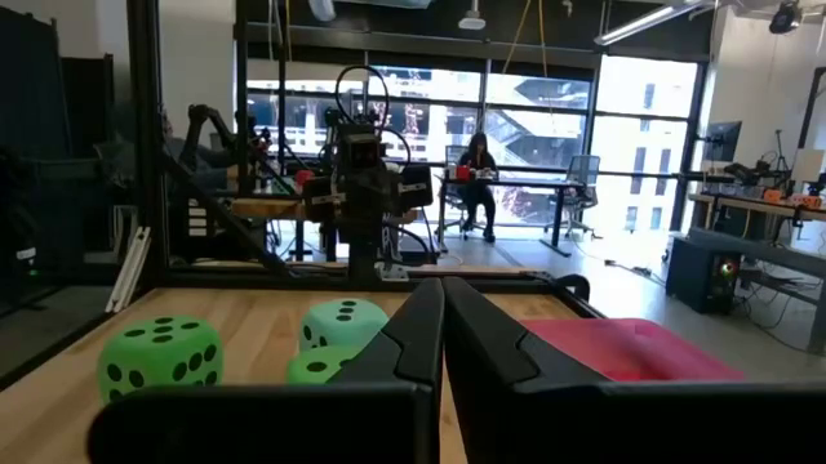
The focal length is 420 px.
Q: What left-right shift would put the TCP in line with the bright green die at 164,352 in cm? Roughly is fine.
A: 23 cm to the left
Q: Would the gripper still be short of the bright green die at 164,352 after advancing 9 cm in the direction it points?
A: yes
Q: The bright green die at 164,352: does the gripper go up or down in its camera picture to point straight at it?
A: down
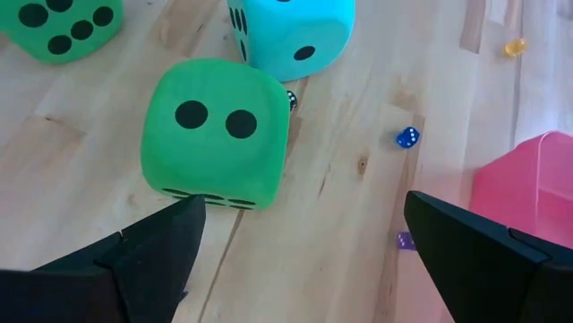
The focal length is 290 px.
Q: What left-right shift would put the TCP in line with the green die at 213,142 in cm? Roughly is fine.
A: 5 cm to the left
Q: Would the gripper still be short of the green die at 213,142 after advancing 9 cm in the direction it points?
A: no
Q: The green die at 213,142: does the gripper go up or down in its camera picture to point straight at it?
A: up
